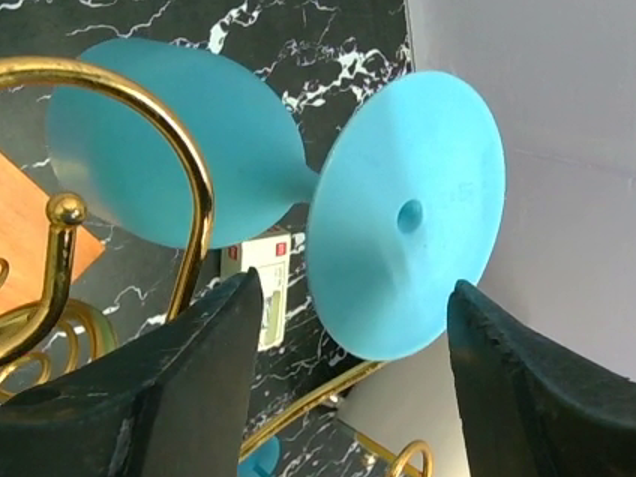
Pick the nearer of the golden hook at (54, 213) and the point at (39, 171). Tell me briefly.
The golden hook at (54, 213).
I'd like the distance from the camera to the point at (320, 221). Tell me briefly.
Roughly 0.125 metres from the viewpoint.
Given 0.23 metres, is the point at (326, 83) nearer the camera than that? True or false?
false
